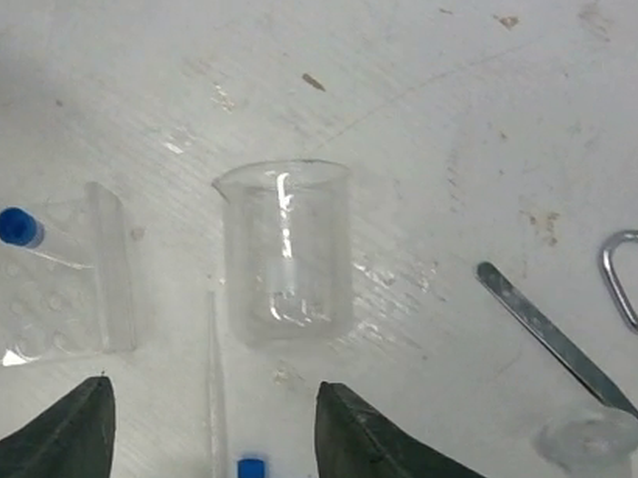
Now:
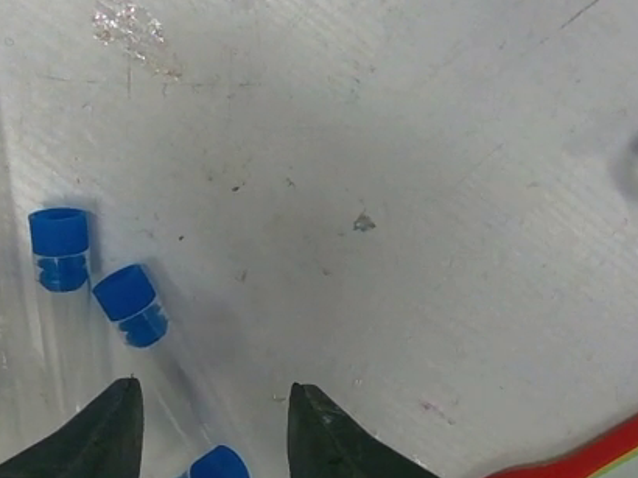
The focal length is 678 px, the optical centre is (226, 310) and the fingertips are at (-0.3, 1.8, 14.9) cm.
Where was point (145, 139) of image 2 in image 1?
[292, 426]
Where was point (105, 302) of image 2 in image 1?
out of view
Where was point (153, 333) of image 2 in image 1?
out of view
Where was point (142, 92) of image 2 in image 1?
[292, 405]
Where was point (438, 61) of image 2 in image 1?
[435, 391]
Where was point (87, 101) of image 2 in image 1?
[266, 408]
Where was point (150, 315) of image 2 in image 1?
out of view
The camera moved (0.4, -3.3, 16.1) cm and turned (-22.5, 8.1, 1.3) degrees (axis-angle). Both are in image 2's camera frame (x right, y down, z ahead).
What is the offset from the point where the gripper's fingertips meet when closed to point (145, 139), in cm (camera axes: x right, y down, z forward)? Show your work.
Same point in image 1: (292, 426)
Lens distortion: small
Without the rotation = (292, 426) rotated by (22.5, -8.1, -1.3) degrees = (194, 155)
Parallax in x = 194 − 145 = 49 px
Pixels from centre = 194 − 226 = -32 px
Depth = (focal length × move right − pixels from centre × move ahead) ÷ parallax = (678 × 0.4 − (-32) × 16.1) ÷ 49 = (271.2 − (-515.2)) ÷ 49 = 786.4 ÷ 49 = 16.0 cm
Right of the camera = (x − centre x) × depth ÷ focal length = (145 − 226) × 16.0 ÷ 678 = -1.9 cm
Down from the camera = (y − centre y) × depth ÷ focal length = (139 − 310) × 16.0 ÷ 678 = -4.0 cm
Offset = (right, down, depth) − fingertips = (-1.9, -4.0, 16.0) − (-0.3, 1.8, 14.9) = (-1.6, -5.8, 1.1) cm
Between the fingers? no
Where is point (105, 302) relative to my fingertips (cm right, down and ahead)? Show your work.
Same point in image 1: out of view, so can't triangulate
Estimated depth ≈ 15.6 cm
Right of the camera = (x − centre x) × depth ÷ focal length = (105 − 226) × 15.6 ÷ 678 = -2.8 cm
Down from the camera = (y − centre y) × depth ÷ focal length = (302 − 310) × 15.6 ÷ 678 = -0.2 cm
Offset = (right, down, depth) − fingertips = (-2.8, -0.2, 15.6) − (-0.3, 1.8, 14.9) = (-2.5, -2.0, 0.7) cm
Between the fingers? no
